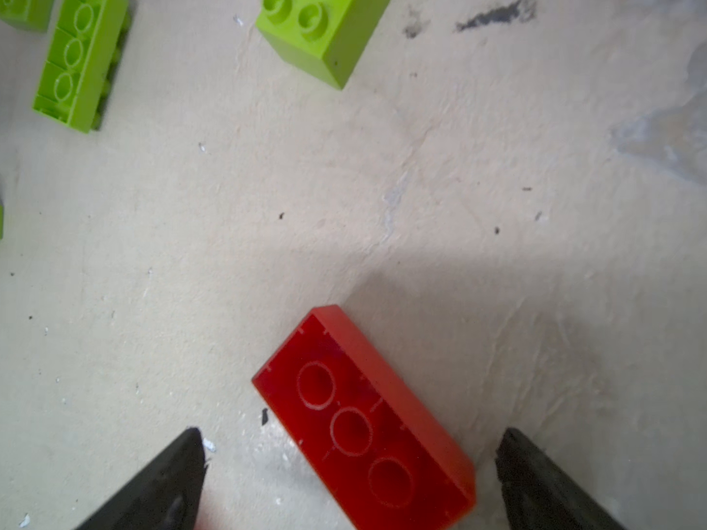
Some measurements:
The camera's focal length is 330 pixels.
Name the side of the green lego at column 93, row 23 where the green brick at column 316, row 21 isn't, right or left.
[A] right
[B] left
B
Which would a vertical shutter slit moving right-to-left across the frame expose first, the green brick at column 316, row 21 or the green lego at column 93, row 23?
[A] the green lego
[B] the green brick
B
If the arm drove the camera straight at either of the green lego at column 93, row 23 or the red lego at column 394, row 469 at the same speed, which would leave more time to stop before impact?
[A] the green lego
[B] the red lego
A
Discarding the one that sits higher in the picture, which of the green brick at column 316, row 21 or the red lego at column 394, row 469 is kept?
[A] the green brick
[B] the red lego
B
